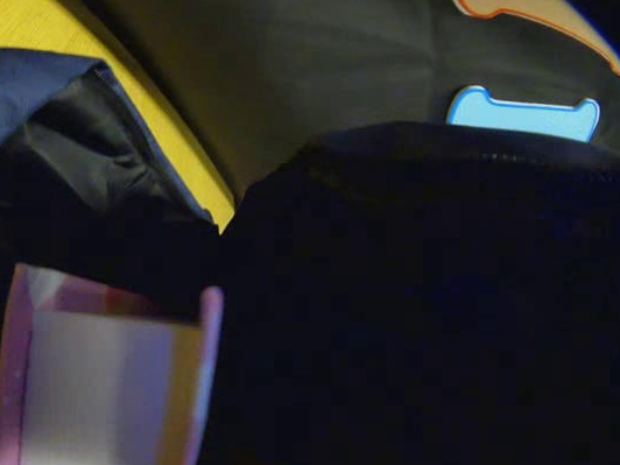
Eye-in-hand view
Operator: Depth to point <74, 430>, please. Answer in cm.
Robot: Roughly 3.9 centimetres.
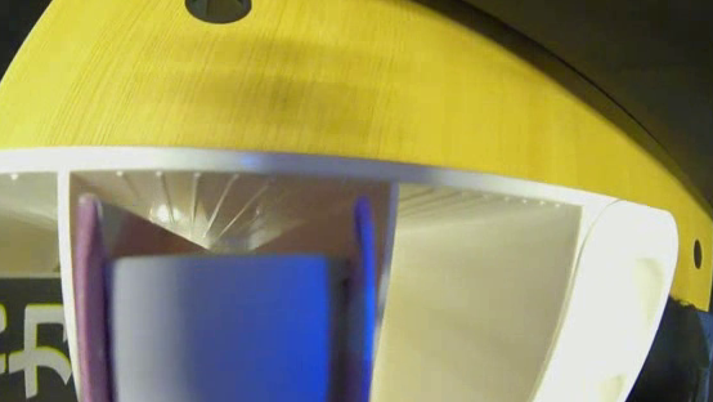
Operator: Depth to the white bookshelf located at <519, 334>, please. Answer in cm.
Robot: Roughly 16.0 centimetres.
